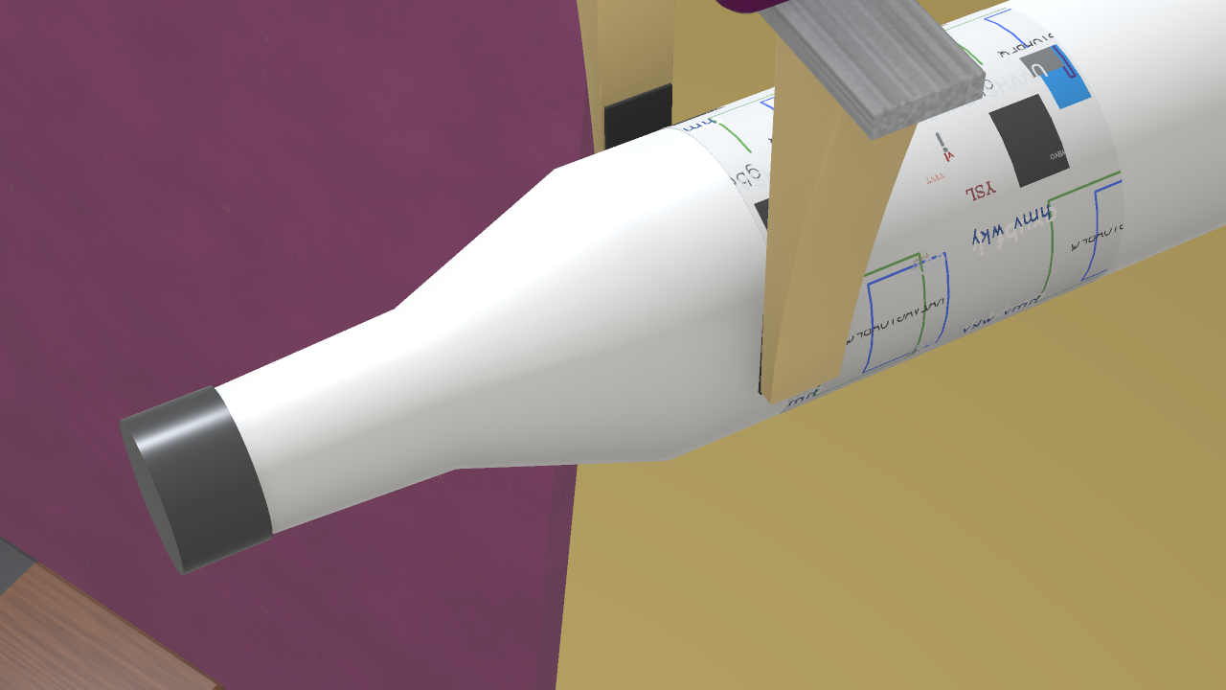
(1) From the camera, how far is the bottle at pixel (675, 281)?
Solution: 39.7cm
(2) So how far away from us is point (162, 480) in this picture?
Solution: 38.2cm
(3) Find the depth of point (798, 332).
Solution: 39.1cm
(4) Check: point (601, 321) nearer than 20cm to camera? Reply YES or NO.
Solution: NO
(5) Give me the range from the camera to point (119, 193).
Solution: 101.9cm
